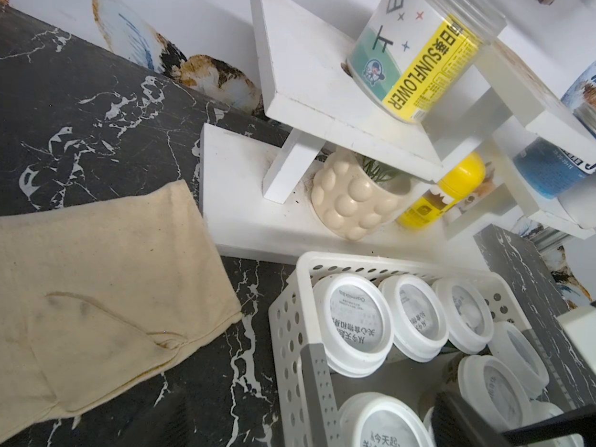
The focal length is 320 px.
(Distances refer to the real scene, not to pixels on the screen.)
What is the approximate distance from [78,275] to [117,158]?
120 millimetres

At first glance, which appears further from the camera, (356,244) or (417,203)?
(417,203)

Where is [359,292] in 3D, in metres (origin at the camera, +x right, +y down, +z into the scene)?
(0.050, 0.052, 0.258)

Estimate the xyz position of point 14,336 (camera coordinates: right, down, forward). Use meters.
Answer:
(-0.158, 0.060, 0.188)

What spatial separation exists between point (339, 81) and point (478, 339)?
229mm

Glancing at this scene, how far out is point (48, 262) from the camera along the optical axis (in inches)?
8.48

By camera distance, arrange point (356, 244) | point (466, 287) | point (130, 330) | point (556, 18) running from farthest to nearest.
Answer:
point (556, 18), point (356, 244), point (466, 287), point (130, 330)

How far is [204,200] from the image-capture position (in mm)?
304

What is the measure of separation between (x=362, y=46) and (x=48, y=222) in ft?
0.84

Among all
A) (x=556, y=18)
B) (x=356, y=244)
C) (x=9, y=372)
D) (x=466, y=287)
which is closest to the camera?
(x=9, y=372)

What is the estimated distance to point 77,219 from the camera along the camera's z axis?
240 millimetres

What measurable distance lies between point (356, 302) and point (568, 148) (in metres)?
0.21

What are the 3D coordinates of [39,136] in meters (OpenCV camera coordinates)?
(-0.211, -0.067, 0.277)

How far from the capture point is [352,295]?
251 mm

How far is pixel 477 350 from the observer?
267mm

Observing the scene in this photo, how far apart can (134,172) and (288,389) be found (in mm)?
221

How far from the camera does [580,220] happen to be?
0.37m

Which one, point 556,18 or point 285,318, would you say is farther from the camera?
point 556,18

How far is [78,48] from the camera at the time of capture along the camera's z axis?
0.36m

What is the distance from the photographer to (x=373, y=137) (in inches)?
8.60

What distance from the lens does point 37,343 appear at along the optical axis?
0.624 ft

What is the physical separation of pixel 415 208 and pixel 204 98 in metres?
0.31

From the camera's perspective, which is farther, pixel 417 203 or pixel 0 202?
pixel 417 203
